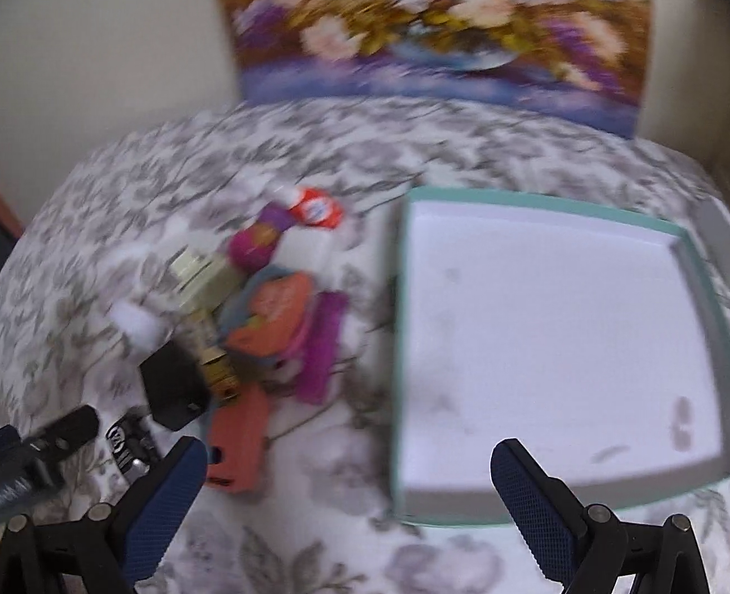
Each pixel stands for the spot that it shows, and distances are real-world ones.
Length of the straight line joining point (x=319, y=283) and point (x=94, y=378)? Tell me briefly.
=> I'd say 22.7 cm.
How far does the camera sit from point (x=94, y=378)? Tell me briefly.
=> Roughly 23.4 cm from the viewpoint.
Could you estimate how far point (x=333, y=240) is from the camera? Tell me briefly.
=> Roughly 28.1 cm.
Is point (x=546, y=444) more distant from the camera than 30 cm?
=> no
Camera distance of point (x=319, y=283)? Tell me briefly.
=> I'd say 24.2 cm.
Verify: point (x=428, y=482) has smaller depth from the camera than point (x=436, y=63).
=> yes
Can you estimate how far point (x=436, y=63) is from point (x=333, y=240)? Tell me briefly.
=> approx 31.0 cm
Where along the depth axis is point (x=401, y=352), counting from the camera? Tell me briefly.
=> Its depth is about 19.1 cm.
